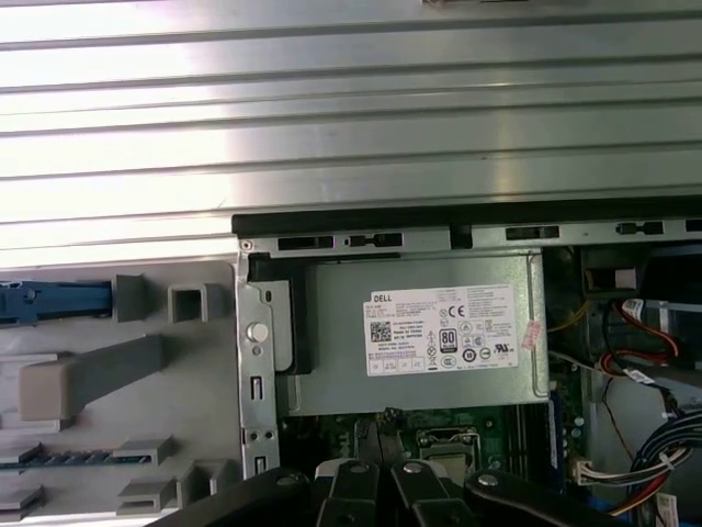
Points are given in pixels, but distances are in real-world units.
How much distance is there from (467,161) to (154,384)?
0.331m

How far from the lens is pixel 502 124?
0.381 meters

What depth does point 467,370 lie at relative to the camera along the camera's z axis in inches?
8.67

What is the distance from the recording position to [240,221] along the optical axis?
20.6 cm

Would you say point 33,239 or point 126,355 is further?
point 33,239

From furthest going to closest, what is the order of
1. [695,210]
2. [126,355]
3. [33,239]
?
1. [33,239]
2. [126,355]
3. [695,210]

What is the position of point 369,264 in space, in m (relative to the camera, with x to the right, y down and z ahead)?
(0.010, -0.003, 0.220)

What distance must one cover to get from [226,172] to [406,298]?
0.756 ft

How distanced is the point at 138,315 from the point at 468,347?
0.274 m

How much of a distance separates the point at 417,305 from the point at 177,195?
25.6 centimetres

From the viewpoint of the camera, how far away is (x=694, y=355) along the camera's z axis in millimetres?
288

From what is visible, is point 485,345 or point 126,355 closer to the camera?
point 485,345

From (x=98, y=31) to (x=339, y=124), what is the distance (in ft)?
0.752

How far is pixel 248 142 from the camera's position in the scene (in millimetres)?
379

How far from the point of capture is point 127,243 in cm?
37.6

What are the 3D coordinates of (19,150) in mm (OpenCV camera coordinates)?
(-290, -104, 378)

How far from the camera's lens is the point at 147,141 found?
37.8 cm

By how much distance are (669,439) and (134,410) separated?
1.365 ft

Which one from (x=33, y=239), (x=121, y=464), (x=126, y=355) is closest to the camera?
(x=126, y=355)

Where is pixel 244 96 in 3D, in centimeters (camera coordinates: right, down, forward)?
(-9.2, -15.2, 38.0)

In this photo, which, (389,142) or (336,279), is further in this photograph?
(389,142)

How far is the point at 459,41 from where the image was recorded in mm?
382

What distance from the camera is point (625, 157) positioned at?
0.381 meters
